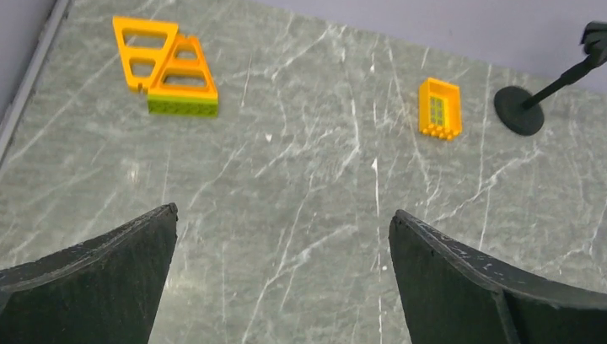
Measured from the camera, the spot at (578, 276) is 62.6 centimetres away.
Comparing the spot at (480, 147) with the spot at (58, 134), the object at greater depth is the spot at (480, 147).
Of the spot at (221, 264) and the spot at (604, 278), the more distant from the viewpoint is the spot at (604, 278).
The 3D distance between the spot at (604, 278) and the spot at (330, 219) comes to 51.1 centimetres.
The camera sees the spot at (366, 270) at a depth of 52.2 centimetres.
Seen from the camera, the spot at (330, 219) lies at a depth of 53.7 centimetres.
